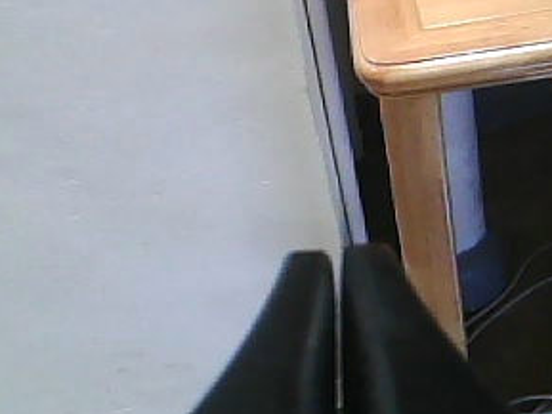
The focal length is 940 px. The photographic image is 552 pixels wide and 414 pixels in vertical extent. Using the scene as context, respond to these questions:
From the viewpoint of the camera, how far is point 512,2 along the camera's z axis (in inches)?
23.30

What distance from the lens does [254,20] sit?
0.852 metres

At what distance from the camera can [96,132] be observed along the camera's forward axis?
0.930 metres

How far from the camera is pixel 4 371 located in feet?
3.694

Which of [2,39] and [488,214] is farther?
[488,214]

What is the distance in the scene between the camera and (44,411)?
1.164m

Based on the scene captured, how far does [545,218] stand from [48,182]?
88.9cm

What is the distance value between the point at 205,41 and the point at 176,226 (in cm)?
21.9

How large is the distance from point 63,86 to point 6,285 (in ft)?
0.851

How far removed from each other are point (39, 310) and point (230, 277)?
8.31 inches

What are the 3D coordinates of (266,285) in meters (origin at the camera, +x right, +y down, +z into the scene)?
(-0.010, 0.084, 1.046)

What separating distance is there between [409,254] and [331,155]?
29.0 centimetres

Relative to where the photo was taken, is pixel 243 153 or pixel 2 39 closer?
pixel 2 39

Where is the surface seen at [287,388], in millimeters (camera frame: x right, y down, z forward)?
(1, 16, 87)

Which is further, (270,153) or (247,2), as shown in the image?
(270,153)

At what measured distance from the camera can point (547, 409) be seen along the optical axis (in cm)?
126.3

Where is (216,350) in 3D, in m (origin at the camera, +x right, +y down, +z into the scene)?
(-0.065, 0.159, 1.104)

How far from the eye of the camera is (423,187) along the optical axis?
63.3cm

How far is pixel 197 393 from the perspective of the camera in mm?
1145

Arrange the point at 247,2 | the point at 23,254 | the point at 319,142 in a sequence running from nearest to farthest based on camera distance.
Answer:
the point at 247,2 < the point at 319,142 < the point at 23,254

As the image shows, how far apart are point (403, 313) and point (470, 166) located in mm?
1249

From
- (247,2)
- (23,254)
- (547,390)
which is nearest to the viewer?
(247,2)

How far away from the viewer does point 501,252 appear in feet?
4.780
